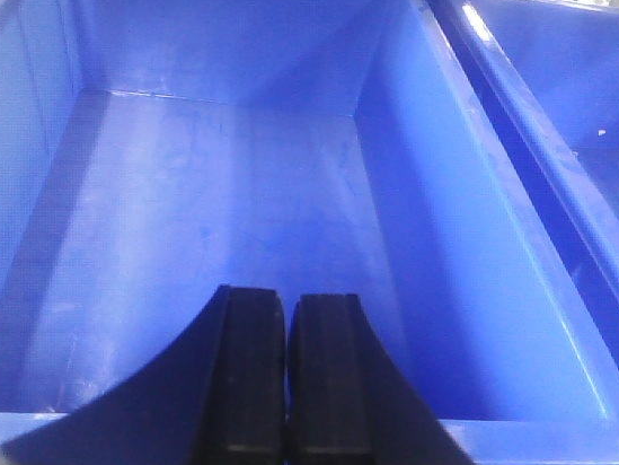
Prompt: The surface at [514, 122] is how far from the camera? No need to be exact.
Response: 15 inches

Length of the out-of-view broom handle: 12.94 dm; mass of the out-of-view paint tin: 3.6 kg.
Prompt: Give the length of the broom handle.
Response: The broom handle is 12.94 dm long.

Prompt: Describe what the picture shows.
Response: Two dark gripper fingers reach over an empty blue bin, with part of another blue container visible beside it on the right.

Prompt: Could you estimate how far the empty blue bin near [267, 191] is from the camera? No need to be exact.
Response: 21 inches

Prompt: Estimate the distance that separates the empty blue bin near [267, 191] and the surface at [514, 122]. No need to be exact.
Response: 9 inches

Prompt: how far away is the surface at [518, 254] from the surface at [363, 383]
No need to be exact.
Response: 10 inches

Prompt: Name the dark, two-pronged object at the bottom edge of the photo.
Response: It is most likely the pair of fingers of the gripper holding the camera.

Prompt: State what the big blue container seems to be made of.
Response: It seems to be made of plastic.

